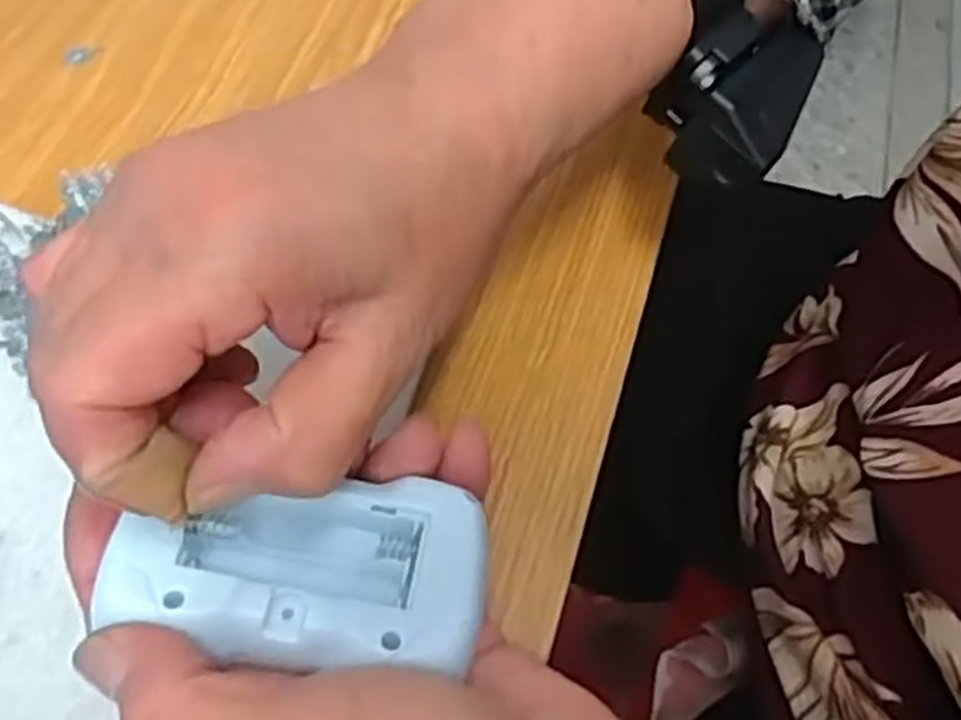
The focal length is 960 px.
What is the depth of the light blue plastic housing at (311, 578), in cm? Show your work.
Edges: (97, 568), (486, 583)
Physical span ≈ 9.2 cm
Span in the image = √((486 - 97)² + (583 - 568)²) = 389 px
Distance = focal length × physical span / span in the image = 960 × 9.2 / 389 = 22.7 cm
